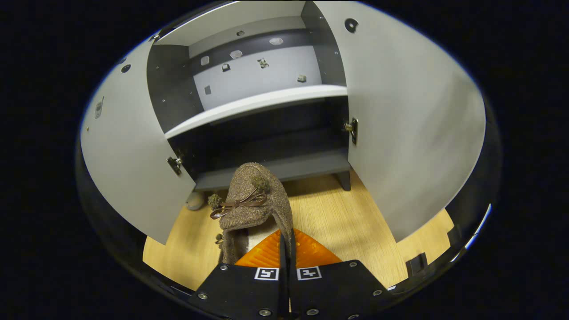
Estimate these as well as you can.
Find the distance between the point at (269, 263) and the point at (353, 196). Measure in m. 0.423 m.
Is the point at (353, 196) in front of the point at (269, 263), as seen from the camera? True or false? False.
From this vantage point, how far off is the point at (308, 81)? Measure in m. 0.452 m.
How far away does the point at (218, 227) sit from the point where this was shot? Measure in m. 0.401 m.
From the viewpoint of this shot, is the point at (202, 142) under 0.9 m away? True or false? True.
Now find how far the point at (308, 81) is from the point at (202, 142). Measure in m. 0.503 m.
